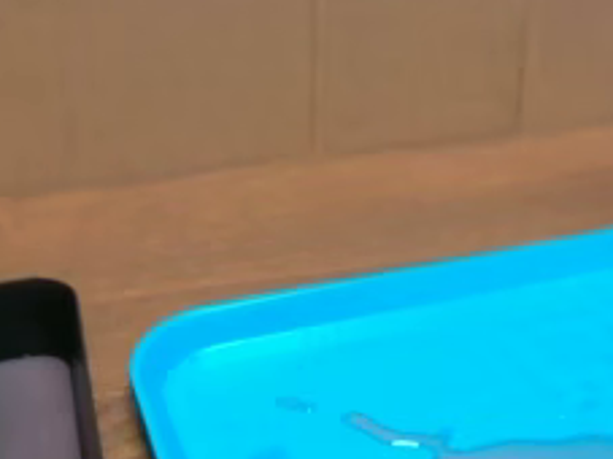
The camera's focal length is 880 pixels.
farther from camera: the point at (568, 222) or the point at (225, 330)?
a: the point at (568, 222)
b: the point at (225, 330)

a

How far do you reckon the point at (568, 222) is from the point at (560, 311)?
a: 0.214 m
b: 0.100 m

b

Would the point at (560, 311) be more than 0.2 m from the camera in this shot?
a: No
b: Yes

b

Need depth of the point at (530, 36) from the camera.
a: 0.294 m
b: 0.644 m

b

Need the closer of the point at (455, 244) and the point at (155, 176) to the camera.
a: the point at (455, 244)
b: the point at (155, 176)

a

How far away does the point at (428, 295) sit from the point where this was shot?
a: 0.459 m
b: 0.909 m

a

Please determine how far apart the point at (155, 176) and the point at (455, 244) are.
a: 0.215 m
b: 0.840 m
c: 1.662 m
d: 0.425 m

a

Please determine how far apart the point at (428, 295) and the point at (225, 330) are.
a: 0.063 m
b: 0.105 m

b

